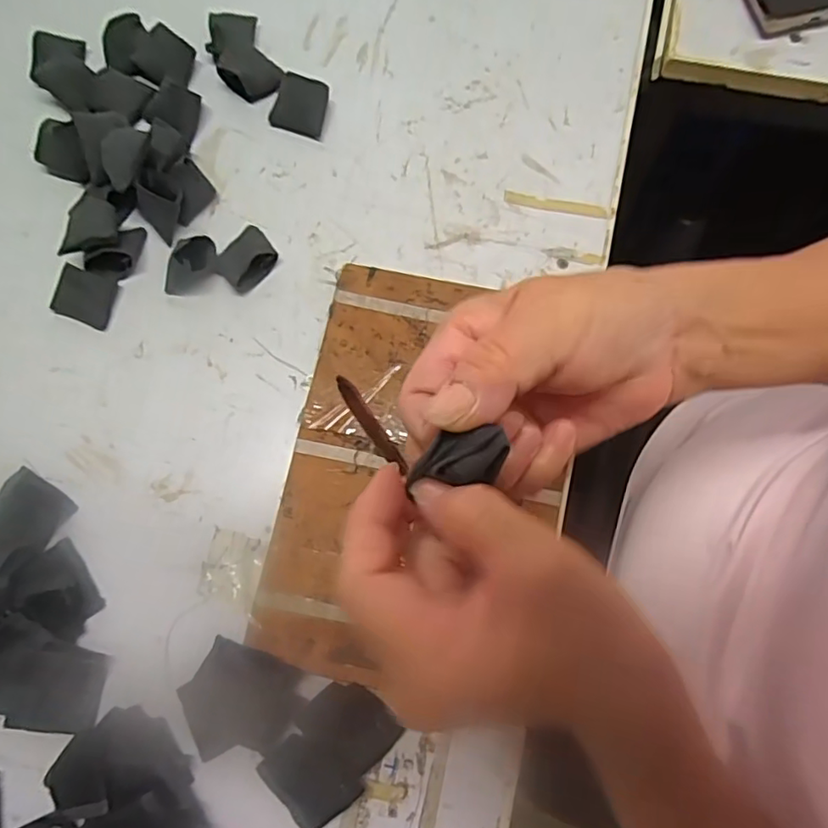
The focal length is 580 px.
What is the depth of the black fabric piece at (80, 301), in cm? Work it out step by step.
Edges: (56, 285), (115, 304)
Physical size ≈ 4.4 cm
Apparent size = √((115 − 56)² + (304 − 285)²) = 62 px
Distance = focal length × physical size ÷ apparent size = 580 × 4.4 ÷ 62 = 41.2 cm
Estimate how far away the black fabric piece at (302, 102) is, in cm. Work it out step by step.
Edges: (310, 78), (292, 134)
Physical size ≈ 4.4 cm
Apparent size = √((310 − 292)² + (134 − 78)²) = 59 px
Distance = focal length × physical size ÷ apparent size = 580 × 4.4 ÷ 59 = 43.3 cm
